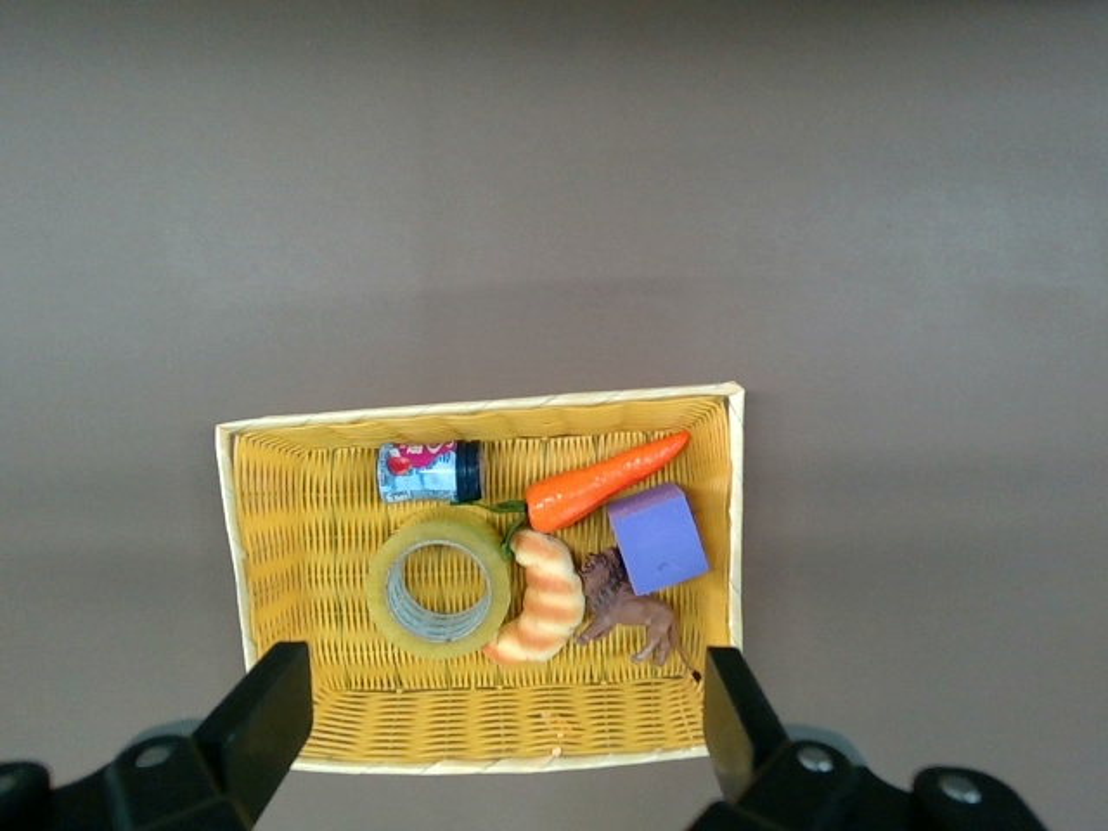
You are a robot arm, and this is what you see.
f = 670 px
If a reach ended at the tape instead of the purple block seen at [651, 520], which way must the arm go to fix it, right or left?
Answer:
right
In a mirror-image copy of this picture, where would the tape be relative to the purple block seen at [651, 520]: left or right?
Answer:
right
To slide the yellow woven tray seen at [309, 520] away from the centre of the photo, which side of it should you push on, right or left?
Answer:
right
